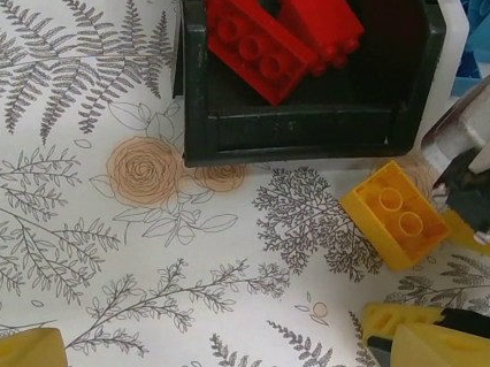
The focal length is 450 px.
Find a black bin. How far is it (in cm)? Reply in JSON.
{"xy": [308, 125], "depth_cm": 21.9}
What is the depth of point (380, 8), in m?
0.238
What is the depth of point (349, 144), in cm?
22.7
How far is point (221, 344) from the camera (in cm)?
21.6
